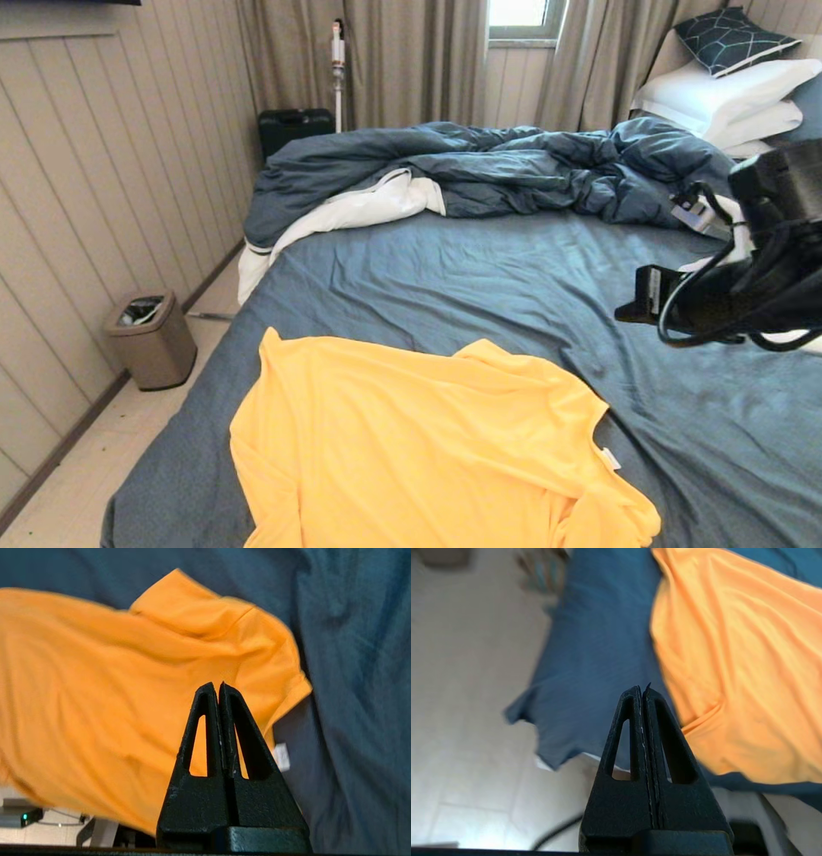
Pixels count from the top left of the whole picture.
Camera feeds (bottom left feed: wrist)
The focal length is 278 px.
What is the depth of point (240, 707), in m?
0.109
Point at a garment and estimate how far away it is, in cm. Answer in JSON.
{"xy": [88, 687], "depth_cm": 37.4}
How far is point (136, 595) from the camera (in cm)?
37.4
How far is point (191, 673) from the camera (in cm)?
33.5
